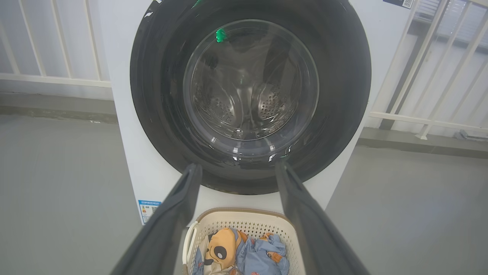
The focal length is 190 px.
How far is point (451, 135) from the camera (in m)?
1.351
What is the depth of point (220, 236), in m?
0.523
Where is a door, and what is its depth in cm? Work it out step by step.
Pixel: (343, 96)
Edges: (132, 97), (368, 97)
Size in pixels = 368 − 132 = 236 px
Real size ≈ 46.5 cm
Depth = focal length × real size ÷ size in pixels = 190 × 46.5 ÷ 236 = 37.4 cm
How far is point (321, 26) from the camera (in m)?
0.331
